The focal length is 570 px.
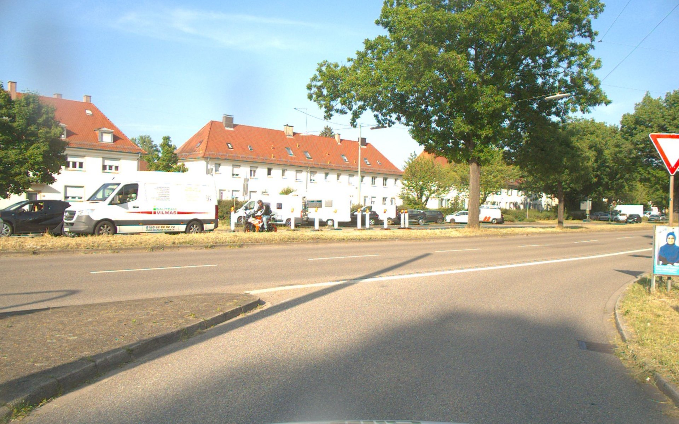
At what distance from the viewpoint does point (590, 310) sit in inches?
381

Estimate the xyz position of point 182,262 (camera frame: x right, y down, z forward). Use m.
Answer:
(-4.07, 1.30, 14.33)

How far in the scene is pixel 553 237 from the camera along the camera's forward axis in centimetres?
3205

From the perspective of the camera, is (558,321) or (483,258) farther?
(483,258)

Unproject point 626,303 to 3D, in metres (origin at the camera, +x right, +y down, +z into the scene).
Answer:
(4.78, 1.53, 9.71)

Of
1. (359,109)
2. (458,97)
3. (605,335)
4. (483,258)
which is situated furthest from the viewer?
(359,109)

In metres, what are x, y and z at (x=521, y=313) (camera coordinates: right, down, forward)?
(2.78, 1.58, 9.01)

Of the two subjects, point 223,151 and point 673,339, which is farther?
point 223,151

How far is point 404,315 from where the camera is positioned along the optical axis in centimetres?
848

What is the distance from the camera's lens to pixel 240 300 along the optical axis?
8554 millimetres

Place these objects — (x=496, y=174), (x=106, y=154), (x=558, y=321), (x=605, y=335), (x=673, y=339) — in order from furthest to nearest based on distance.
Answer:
(x=496, y=174)
(x=106, y=154)
(x=558, y=321)
(x=605, y=335)
(x=673, y=339)

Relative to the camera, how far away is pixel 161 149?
4605 centimetres

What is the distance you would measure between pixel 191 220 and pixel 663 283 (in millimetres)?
17176

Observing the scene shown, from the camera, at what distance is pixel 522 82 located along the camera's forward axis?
31256mm

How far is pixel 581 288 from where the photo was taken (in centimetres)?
1223

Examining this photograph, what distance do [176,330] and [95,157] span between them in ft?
180

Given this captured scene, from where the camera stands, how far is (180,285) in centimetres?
1062

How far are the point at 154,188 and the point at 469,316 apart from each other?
1662cm

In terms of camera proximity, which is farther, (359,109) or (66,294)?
(359,109)

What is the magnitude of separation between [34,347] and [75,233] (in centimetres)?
1632

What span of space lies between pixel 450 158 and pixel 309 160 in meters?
48.0

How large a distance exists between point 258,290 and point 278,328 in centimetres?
308

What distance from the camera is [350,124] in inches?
1322
